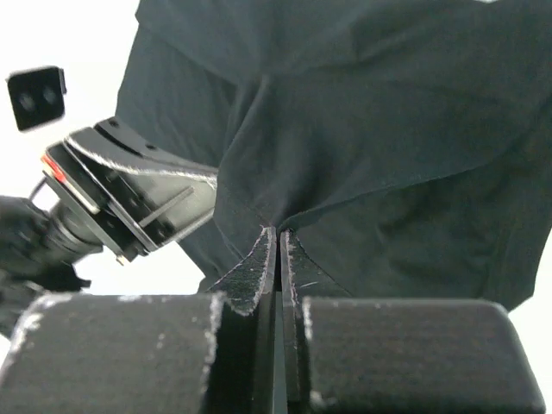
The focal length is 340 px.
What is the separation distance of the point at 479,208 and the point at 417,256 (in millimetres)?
64

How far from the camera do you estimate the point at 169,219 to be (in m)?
0.263

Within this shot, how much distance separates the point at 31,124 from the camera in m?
0.246

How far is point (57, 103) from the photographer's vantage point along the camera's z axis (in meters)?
0.255

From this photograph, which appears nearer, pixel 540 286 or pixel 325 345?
pixel 325 345

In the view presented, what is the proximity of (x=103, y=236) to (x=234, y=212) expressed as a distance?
10.3cm

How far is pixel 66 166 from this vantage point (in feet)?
0.797

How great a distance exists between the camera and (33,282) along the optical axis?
29.1 cm

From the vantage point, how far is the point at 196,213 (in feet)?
0.846

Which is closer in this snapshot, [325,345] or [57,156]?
[325,345]

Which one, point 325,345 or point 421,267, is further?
point 421,267

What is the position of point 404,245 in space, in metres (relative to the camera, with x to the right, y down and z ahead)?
(0.113, 0.029, 0.295)

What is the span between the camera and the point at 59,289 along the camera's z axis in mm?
309

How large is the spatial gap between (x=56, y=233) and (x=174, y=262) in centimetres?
25.0

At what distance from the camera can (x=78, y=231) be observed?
0.894ft

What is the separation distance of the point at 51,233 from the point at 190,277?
0.783ft

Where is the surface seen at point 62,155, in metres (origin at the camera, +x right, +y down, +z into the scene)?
(-0.161, -0.043, 0.245)

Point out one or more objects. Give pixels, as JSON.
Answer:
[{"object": "shirt", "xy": [388, 129]}]
